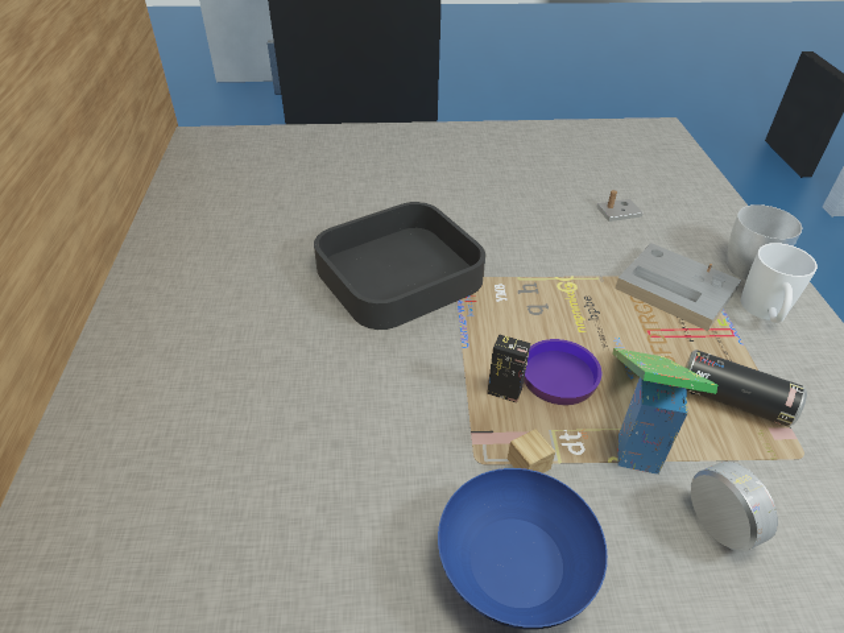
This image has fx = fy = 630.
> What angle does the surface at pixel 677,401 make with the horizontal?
0 degrees.
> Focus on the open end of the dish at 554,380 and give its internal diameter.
9.4 centimeters.
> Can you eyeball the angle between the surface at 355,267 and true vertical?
90 degrees.
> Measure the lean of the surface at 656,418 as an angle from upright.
0 degrees.
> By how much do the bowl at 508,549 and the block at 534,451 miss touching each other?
2.0 centimeters.
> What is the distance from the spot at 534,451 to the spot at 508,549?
11.0 centimeters.
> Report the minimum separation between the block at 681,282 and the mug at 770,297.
0.8 centimeters.
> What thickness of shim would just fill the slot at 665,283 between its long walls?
2.6 centimeters.
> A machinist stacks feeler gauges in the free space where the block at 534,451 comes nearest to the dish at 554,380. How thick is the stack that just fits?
7.1 centimeters.
